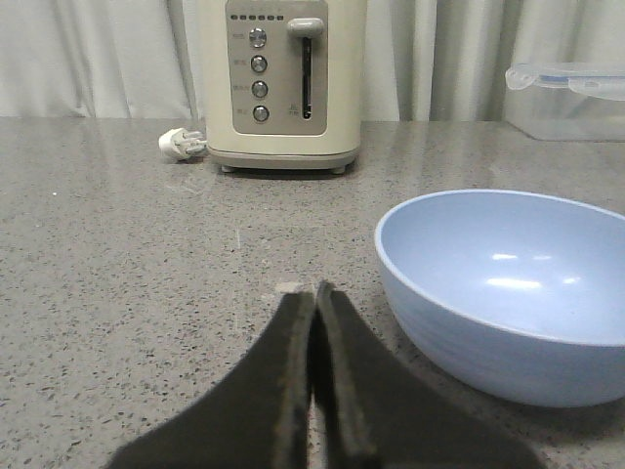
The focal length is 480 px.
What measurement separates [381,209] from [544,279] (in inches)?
5.90

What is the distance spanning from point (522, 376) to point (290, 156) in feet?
0.991

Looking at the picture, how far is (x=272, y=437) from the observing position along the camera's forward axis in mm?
62

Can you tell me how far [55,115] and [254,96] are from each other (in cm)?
43.0

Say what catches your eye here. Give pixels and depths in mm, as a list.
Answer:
- white plug [181, 144]: 489 mm
- lever [307, 27]: 372 mm
- blue bowl [508, 287]: 272 mm

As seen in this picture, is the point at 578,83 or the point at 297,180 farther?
the point at 578,83

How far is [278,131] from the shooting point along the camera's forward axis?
0.429 meters

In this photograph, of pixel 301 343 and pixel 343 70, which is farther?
pixel 343 70

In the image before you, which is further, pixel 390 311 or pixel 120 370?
pixel 390 311

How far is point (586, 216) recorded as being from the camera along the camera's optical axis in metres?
0.255

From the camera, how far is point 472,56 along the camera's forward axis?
0.660 m

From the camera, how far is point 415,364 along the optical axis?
0.227 meters

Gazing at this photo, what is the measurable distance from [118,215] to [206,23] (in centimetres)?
17.4

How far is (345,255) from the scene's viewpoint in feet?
1.057

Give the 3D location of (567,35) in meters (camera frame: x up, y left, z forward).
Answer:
(0.241, -0.346, 0.657)

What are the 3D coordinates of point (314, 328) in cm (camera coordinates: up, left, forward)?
(-2.6, 0.0, 10.8)

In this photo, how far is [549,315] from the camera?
256 millimetres

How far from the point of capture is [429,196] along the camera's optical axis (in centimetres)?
26.6
